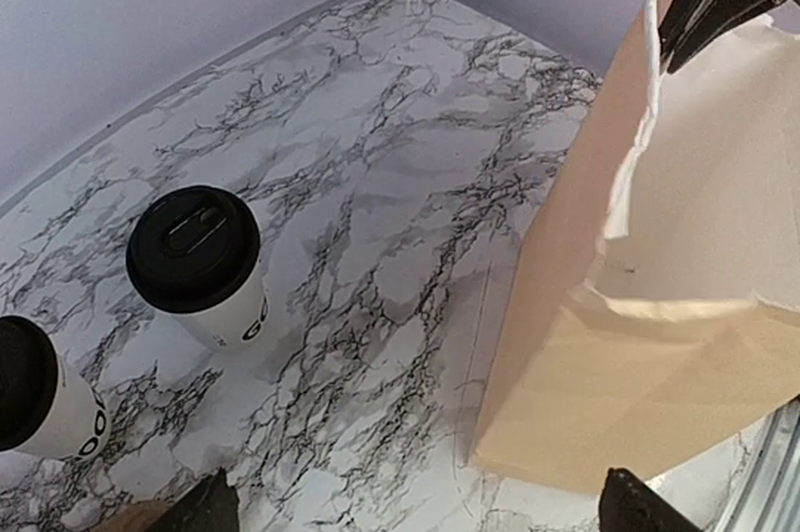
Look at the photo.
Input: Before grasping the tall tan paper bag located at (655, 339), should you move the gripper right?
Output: Yes.
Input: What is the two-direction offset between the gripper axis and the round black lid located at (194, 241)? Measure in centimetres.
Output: Left: 13.3cm, down: 2.8cm.
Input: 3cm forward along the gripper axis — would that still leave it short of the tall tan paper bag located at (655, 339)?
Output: Yes.
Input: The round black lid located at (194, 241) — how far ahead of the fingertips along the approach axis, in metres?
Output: About 0.193m.
